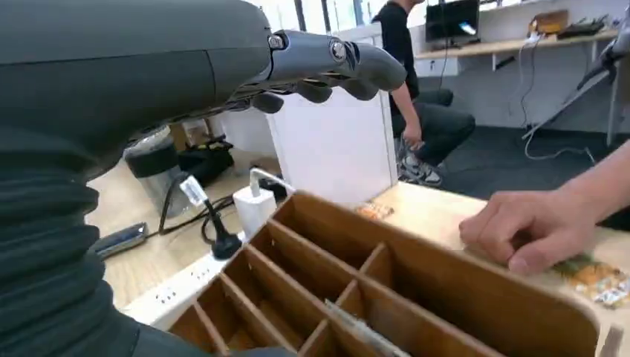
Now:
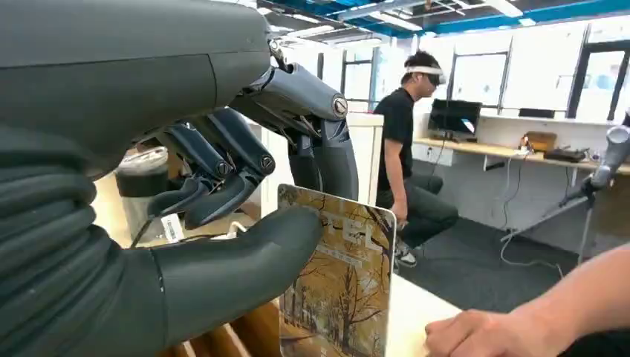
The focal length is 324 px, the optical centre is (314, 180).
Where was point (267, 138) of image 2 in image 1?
hidden
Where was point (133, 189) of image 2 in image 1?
[145, 168]
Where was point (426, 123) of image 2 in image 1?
[423, 36]
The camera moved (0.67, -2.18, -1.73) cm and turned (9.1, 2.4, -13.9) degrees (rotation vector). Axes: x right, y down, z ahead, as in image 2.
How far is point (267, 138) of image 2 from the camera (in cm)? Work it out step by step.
Same point in image 1: hidden, so can't triangulate
Depth ≈ 38.7 cm
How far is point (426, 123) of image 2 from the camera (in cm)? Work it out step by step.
Same point in image 1: (423, 36)
Lens distortion: small
With the camera's turn undone = (423, 36) rotated by (-9.1, -2.4, 13.9) degrees = (427, 121)
Shift in y = 121 - 123 = -2 px, too small to triangulate
Depth ≈ 292.0 cm
